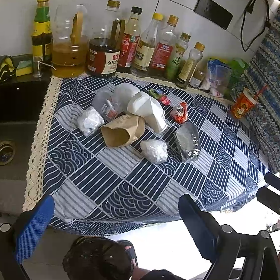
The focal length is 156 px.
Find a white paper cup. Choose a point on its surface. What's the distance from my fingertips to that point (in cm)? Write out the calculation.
Where the fingertips would meet: at (117, 193), depth ≈ 13.1 cm
White paper cup: at (151, 110), depth ≈ 29.5 cm
Forward = object depth − fingertip depth = 29.5 − 13.1 = 16.4 cm
Right of the fingertips ≈ 6.6 cm
Down from the fingertips ≈ -11.8 cm
Distance = √(forward² + right² + down²) = √(16.4² + 6.6² + (-11.8)²) = 21.3 cm
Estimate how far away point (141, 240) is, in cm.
100.8
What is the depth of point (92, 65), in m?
0.43
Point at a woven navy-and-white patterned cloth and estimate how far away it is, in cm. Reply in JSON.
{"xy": [121, 181], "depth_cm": 29.7}
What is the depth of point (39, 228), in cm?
8.2
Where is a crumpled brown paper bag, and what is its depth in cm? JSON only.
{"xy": [121, 133], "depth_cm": 30.5}
